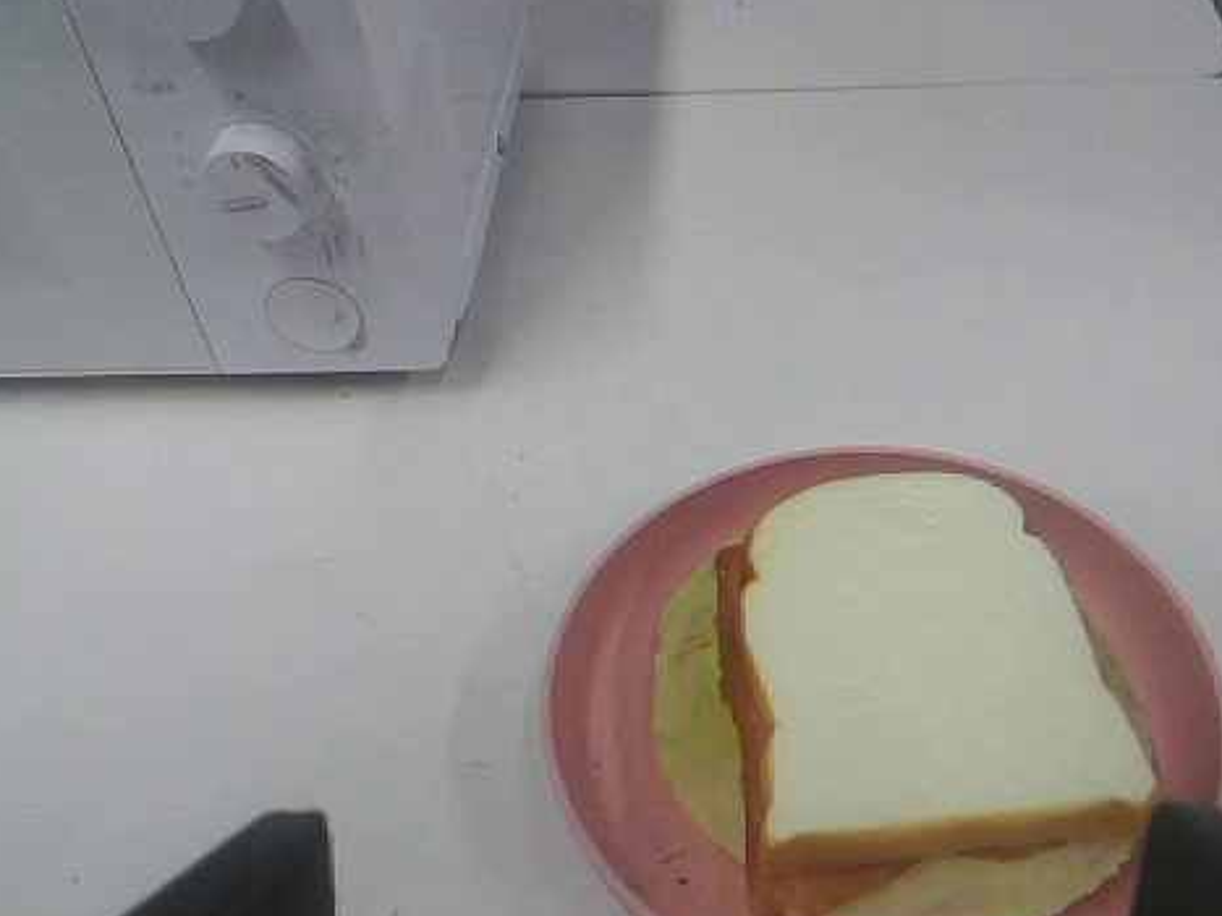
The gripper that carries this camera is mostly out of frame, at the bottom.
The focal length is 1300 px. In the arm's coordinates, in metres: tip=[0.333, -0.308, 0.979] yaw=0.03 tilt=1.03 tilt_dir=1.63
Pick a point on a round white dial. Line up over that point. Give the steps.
Round white dial: at (265, 192)
Spot straight below the gripper: below the picture
Offset right in the picture: about -0.160 m
Offset up in the picture: about 0.327 m
Picture right, in the arm's axes = (cos(yaw), sin(yaw)) = (cos(0.03), sin(0.03)) = (1.000, 0.030)
Picture up, in the arm's axes = (-sin(yaw), cos(yaw)) = (-0.030, 1.000)
Move = offset right * picture right + offset up * picture up = -0.160 * (1.000, 0.030) + 0.327 * (-0.030, 1.000) = (-0.170, 0.322) m
Target = tip + move = (0.333, -0.308) + (-0.170, 0.322) = (0.163, 0.014) m
Distance to move = sqrt((-0.170)^2 + 0.322^2) = 0.364 m
Lined up already (within 0.02 m)? 0.364 >= 0.02, so no
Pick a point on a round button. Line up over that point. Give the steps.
Round button: at (310, 312)
Spot straight below the gripper: below the picture
Offset right in the picture: about -0.165 m
Offset up in the picture: about 0.340 m
Picture right, in the arm's axes = (cos(yaw), sin(yaw)) = (cos(0.03), sin(0.03)) = (1.000, 0.030)
Picture up, in the arm's axes = (-sin(yaw), cos(yaw)) = (-0.030, 1.000)
Move = offset right * picture right + offset up * picture up = -0.165 * (1.000, 0.030) + 0.340 * (-0.030, 1.000) = (-0.175, 0.335) m
Target = tip + move = (0.333, -0.308) + (-0.175, 0.335) = (0.158, 0.027) m
Distance to move = sqrt((-0.175)^2 + 0.335^2) = 0.378 m
Lined up already (within 0.02 m)? 0.378 >= 0.02, so no
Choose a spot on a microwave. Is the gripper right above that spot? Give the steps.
Microwave: at (160, 179)
Spot straight below the gripper: below the picture
Offset right in the picture: about -0.202 m
Offset up in the picture: about 0.344 m
Picture right, in the arm's axes = (cos(yaw), sin(yaw)) = (cos(0.03), sin(0.03)) = (1.000, 0.030)
Picture up, in the arm's axes = (-sin(yaw), cos(yaw)) = (-0.030, 1.000)
Move = offset right * picture right + offset up * picture up = -0.202 * (1.000, 0.030) + 0.344 * (-0.030, 1.000) = (-0.212, 0.338) m
Target = tip + move = (0.333, -0.308) + (-0.212, 0.338) = (0.121, 0.030) m
Distance to move = sqrt((-0.212)^2 + 0.338^2) = 0.399 m
Lined up (within 0.02 m)? 0.399 >= 0.02, so no
